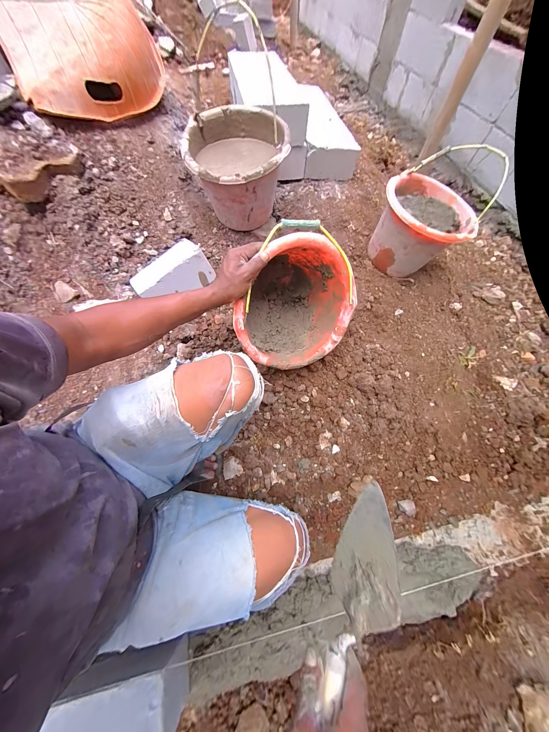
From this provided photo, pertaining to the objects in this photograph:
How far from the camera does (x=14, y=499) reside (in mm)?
182

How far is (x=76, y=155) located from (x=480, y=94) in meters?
2.05

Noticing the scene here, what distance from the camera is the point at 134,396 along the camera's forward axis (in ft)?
1.20

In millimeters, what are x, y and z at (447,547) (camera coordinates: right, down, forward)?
(486, 511, 649)

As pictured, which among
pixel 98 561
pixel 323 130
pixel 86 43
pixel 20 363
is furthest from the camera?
pixel 323 130

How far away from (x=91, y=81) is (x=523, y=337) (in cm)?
167.1

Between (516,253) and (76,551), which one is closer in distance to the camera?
(76,551)

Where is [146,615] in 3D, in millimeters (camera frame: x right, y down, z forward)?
(-200, 391, 362)

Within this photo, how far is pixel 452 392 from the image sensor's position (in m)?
0.78

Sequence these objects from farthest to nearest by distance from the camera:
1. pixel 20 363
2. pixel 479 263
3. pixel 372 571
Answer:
pixel 479 263 → pixel 372 571 → pixel 20 363

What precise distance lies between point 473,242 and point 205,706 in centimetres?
202.3

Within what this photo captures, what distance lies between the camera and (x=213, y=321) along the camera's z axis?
2.285 feet

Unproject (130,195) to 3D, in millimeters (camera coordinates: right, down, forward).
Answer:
(-448, -532, 718)

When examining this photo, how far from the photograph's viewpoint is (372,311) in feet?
2.49

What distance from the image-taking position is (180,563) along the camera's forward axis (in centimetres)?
38.6

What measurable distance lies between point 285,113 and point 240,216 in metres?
0.38

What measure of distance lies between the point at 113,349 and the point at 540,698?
98.9 centimetres

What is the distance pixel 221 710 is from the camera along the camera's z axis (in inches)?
19.64

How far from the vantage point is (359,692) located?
231mm

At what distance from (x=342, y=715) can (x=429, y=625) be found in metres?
0.54

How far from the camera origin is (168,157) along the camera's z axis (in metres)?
0.73

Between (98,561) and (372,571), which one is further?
(372,571)

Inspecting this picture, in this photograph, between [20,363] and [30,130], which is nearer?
[20,363]
